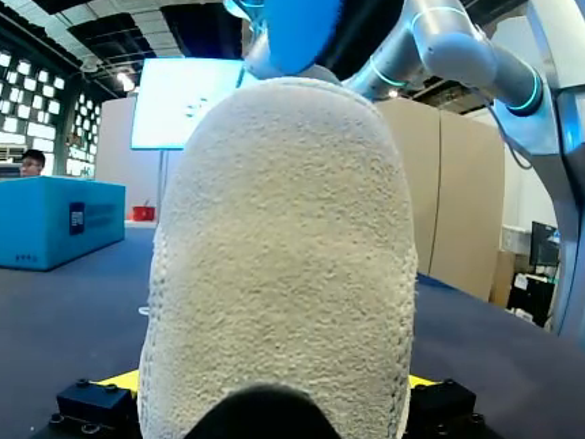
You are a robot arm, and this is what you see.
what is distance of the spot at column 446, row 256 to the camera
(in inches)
93.7 inches
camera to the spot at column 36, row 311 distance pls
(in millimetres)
180 millimetres
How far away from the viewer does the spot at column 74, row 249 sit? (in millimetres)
387 millimetres
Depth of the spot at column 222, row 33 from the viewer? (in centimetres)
437.3 centimetres
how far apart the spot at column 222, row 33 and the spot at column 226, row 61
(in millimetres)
3727 millimetres
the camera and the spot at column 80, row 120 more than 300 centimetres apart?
Yes
